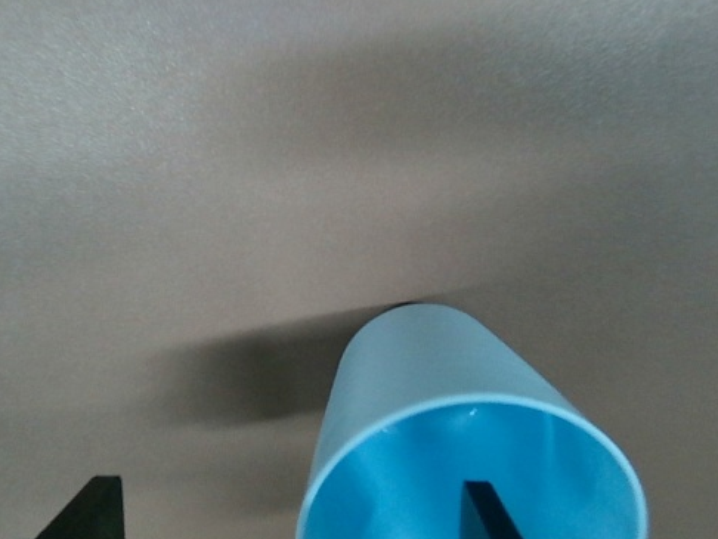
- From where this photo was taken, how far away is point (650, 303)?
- The z-distance from the camera to point (650, 303) is 20.4cm.
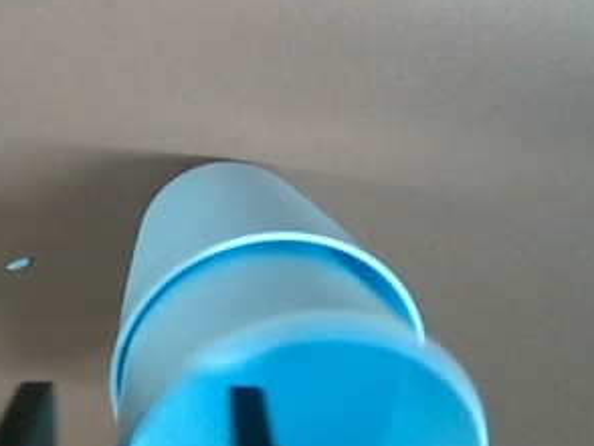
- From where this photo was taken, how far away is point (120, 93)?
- The z-distance from the camera to point (120, 93) is 23.7cm.
